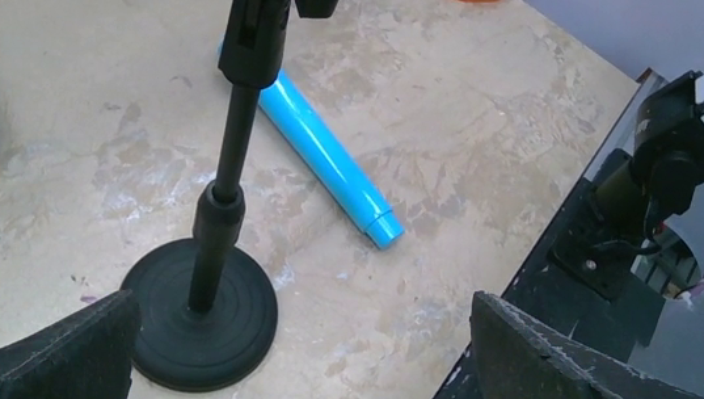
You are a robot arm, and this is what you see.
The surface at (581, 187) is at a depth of 59.1cm.
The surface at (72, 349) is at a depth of 10.5cm.
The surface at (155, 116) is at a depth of 47.3cm.
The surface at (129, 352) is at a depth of 13.8cm.
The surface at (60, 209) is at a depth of 40.0cm.
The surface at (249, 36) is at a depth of 18.4cm.
